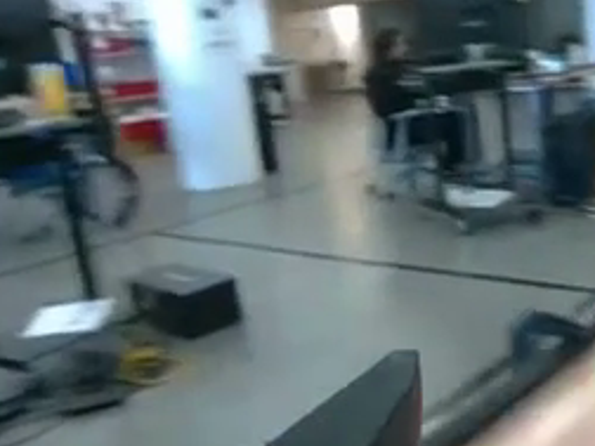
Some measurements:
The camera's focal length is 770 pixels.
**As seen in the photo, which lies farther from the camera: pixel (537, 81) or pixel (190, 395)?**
pixel (537, 81)

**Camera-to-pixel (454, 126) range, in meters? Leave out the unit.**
4.24

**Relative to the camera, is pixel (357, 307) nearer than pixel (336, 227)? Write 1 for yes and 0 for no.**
1

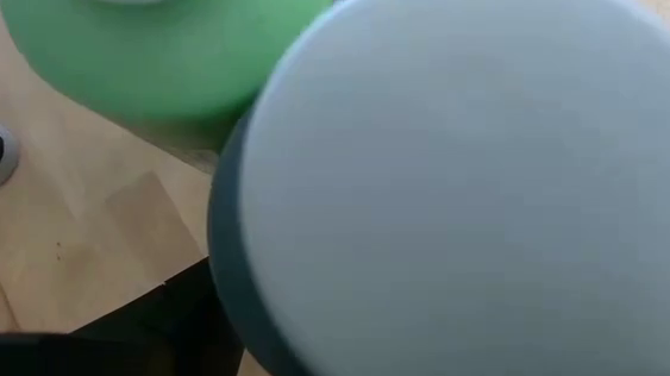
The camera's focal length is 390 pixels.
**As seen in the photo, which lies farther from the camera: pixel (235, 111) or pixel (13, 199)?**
pixel (13, 199)

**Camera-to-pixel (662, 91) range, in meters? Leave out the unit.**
0.04

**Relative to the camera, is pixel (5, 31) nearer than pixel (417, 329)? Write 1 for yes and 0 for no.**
0

